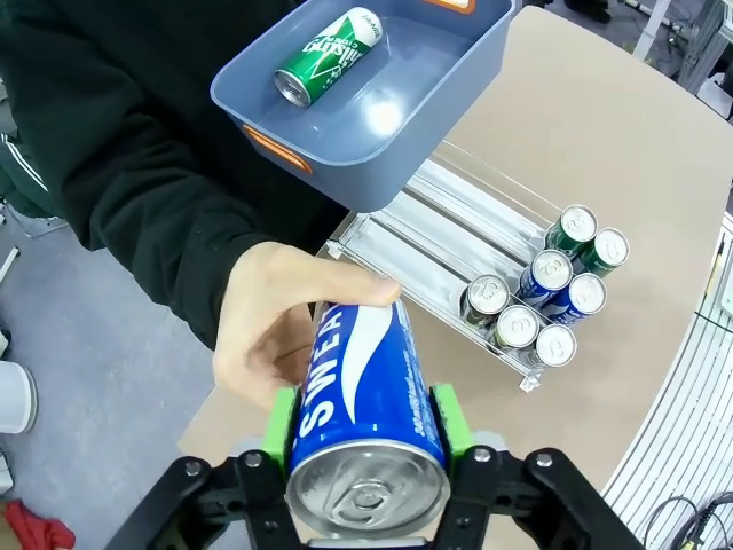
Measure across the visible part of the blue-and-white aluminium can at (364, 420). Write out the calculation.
True span ≈ 4.2 cm
Opposite edges: (298, 422), (433, 418)
Apparent span = sqrt((433 - 298)^2 + (422 - 418)^2) = 135 px
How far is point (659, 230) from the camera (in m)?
0.60
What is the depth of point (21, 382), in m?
1.53
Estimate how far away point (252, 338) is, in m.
0.23
